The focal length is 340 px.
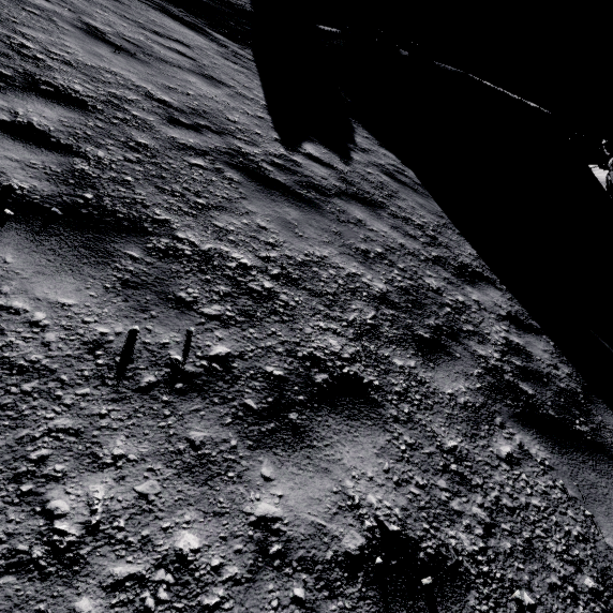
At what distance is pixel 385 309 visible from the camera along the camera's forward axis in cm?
343

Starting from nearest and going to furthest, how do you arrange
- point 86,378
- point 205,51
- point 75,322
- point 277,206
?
point 86,378
point 75,322
point 277,206
point 205,51

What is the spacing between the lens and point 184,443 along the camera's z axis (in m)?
1.67

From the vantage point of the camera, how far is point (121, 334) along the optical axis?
196 centimetres

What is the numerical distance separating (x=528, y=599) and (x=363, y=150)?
8.27 meters

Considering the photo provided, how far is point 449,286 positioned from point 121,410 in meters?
4.14

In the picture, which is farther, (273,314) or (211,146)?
(211,146)

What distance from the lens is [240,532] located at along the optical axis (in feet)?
4.88

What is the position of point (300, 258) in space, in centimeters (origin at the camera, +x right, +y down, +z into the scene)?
(-6, -47, 343)

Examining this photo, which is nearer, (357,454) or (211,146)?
(357,454)

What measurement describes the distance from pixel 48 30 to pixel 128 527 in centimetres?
666

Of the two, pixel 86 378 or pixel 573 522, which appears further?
pixel 573 522

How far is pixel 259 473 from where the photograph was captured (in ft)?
5.63

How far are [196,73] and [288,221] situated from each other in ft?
16.2

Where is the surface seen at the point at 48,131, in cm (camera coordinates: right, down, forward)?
(-229, -155, 313)

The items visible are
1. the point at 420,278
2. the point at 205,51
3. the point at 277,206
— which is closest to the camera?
the point at 277,206

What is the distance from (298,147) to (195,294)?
15.1 ft

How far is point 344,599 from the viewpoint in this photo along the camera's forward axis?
4.81 feet

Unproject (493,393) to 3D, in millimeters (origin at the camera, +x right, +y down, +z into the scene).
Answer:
(1755, 821, 3174)

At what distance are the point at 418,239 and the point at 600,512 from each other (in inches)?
154

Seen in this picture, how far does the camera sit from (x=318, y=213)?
174 inches

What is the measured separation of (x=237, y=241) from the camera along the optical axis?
3.16 meters

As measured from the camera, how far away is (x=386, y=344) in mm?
3002
